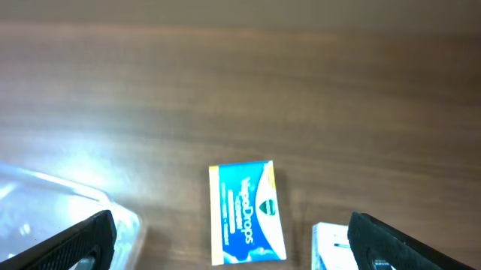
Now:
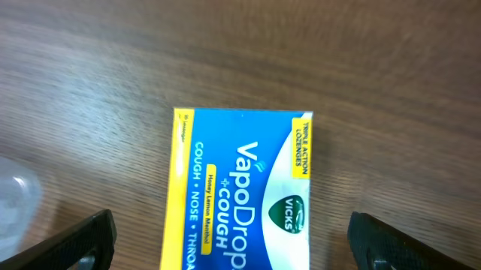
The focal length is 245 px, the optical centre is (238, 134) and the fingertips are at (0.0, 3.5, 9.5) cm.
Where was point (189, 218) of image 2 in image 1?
[222, 217]
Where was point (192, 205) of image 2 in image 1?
[223, 211]
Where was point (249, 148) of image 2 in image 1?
[247, 181]
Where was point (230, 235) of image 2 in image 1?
[242, 221]
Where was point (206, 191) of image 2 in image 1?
[229, 204]
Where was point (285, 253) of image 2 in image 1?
[269, 225]
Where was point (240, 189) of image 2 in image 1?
[244, 200]
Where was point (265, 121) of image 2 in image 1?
[251, 167]
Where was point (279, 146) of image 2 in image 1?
[259, 177]
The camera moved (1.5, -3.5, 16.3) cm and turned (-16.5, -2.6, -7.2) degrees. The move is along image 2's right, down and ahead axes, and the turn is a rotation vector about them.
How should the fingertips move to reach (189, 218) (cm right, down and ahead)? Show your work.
In image 1: (222, 217)
Lens distortion: small
With the camera's turn undone = (222, 217) rotated by (16.5, 2.6, 7.2) degrees = (228, 142)
Disparity in y = 142 - 218 = -76 px
Pixels from centre = 142 - 134 = 8 px
Depth = (focal length * move down - pixels from centre * move ahead) / disparity = (245 * (-3.5) - 8 * 16.3) / (-76) = (-857.5 - 130.4) / (-76) = -987.9 / (-76) = 13.0 cm
Right of the camera = (x - centre x) * depth / focal length = (189 - 238) * 13.0 / 245 = -2.6 cm
Down from the camera = (y - centre y) * depth / focal length = (218 - 134) * 13.0 / 245 = 4.5 cm
From the fingertips = (right, down, depth) - fingertips = (-2.6, 4.5, 13.0) - (0.0, 3.5, 9.5) = (-2.6, 1.0, 3.5) cm
Between the fingers? no
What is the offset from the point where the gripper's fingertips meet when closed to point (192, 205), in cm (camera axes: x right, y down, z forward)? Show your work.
In image 1: (223, 211)
Lens distortion: small
With the camera's turn undone = (223, 211) rotated by (16.5, 2.6, 7.2) degrees = (230, 136)
Disparity in y = 136 - 205 = -69 px
Pixels from centre = 136 - 134 = 2 px
Depth = (focal length * move down - pixels from centre * move ahead) / disparity = (245 * (-3.5) - 2 * 16.3) / (-69) = (-857.5 - 32.6) / (-69) = -890.1 / (-69) = 12.9 cm
Right of the camera = (x - centre x) * depth / focal length = (192 - 238) * 12.9 / 245 = -2.4 cm
Down from the camera = (y - centre y) * depth / focal length = (205 - 134) * 12.9 / 245 = 3.7 cm
From the fingertips = (right, down, depth) - fingertips = (-2.4, 3.7, 12.9) - (0.0, 3.5, 9.5) = (-2.4, 0.2, 3.4) cm
Between the fingers? no
